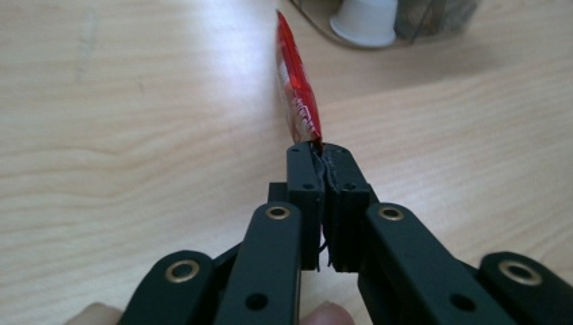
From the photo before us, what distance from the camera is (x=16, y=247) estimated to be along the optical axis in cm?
11.9

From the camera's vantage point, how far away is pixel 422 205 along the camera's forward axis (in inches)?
5.96

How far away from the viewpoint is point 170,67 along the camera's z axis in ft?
0.644

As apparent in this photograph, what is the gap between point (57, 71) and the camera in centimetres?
18.3

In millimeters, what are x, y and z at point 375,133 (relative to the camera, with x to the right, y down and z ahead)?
(54, -18, 179)

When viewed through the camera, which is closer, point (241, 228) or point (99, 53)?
point (241, 228)

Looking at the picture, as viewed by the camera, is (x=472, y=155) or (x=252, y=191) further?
(x=472, y=155)

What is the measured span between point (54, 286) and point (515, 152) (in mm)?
248

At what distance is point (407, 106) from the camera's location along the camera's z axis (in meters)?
0.197

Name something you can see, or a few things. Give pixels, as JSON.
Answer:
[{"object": "red sachet", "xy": [297, 92]}]

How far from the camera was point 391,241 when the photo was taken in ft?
0.211

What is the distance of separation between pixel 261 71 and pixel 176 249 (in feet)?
0.429

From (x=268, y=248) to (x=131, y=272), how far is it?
0.085 metres

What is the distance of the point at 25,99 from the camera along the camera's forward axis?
166 mm

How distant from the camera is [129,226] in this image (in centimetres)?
12.9

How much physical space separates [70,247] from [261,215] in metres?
0.099

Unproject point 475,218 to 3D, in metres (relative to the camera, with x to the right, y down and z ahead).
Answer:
(0.097, 0.029, 0.150)
